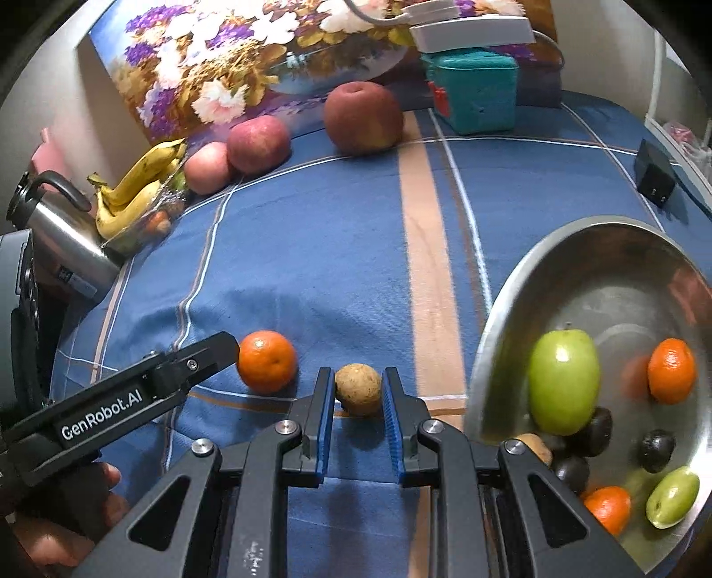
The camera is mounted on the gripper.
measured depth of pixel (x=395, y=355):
0.149 m
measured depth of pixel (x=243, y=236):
0.237 m
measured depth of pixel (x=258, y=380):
0.144 m
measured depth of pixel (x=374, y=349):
0.154 m
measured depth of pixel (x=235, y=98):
0.252 m
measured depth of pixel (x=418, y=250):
0.170 m
